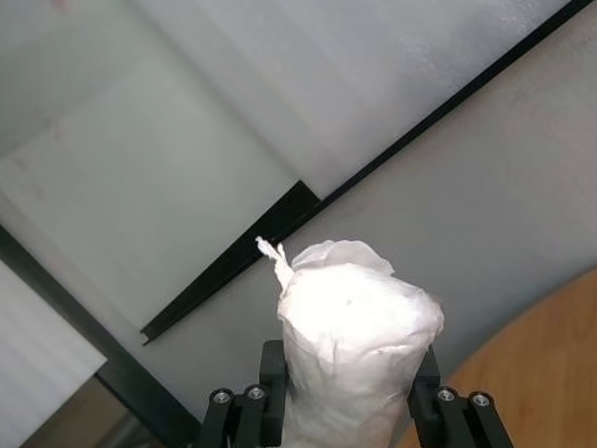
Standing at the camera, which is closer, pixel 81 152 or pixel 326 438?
pixel 326 438

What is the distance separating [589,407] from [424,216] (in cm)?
32.8

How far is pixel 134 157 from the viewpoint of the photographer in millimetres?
1053

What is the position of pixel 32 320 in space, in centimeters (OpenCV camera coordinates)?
(-110.1, 40.0, 211.7)

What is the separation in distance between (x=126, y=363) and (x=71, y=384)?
0.232m

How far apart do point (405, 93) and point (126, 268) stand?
1194mm

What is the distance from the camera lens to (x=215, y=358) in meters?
1.606

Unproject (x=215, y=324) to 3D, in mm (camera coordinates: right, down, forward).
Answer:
(-229, 277, 1405)

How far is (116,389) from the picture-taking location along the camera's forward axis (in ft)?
7.281

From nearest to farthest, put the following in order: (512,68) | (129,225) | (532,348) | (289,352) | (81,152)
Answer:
1. (289,352)
2. (512,68)
3. (532,348)
4. (81,152)
5. (129,225)

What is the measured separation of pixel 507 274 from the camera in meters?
0.656

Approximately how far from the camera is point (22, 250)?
2.135 meters

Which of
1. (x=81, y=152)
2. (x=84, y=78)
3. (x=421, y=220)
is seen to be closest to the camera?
(x=421, y=220)

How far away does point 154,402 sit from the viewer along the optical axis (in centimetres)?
226.8

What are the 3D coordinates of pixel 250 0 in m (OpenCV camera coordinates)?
(-0.055, -0.262, 0.594)

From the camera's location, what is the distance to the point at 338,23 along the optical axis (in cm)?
54.5

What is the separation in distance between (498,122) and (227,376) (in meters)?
1.340

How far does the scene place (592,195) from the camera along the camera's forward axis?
0.519 metres

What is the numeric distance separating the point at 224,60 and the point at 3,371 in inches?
74.24

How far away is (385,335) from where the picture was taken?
0.153 meters

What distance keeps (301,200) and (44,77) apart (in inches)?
25.65

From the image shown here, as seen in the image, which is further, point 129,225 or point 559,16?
point 129,225

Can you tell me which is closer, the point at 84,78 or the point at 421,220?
the point at 421,220
